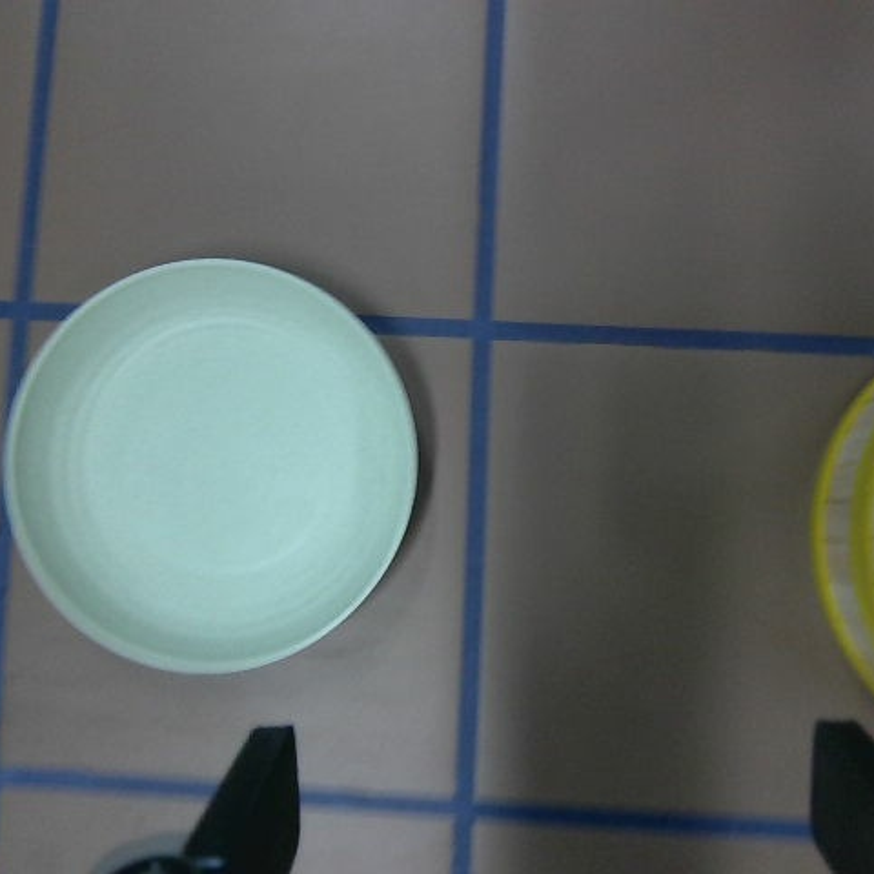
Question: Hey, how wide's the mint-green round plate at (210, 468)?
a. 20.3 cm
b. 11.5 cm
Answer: a

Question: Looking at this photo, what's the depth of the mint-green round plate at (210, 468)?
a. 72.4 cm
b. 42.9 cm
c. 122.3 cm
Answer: b

